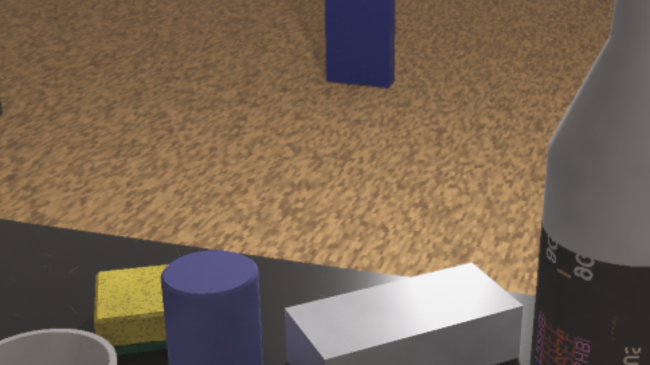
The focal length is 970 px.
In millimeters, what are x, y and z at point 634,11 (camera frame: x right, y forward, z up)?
(123, 379, 69)

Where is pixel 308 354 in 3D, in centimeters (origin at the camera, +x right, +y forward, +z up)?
(-0.9, 56.4, -9.9)

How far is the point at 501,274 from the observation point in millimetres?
2117

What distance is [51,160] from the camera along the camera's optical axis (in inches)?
108.96

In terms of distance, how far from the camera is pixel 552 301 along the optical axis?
1.403ft

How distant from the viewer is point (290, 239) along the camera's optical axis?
2.295 meters

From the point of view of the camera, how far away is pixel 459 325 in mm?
570

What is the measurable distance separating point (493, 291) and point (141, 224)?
6.111ft

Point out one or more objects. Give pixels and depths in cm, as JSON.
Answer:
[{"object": "block", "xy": [400, 333], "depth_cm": 56.1}, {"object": "bottle", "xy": [626, 239], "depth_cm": 39.2}, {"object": "cylinder", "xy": [214, 341], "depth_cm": 51.5}]

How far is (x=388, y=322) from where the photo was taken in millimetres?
572

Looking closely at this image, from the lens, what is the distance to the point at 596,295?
0.407 metres

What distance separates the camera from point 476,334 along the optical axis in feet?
1.897
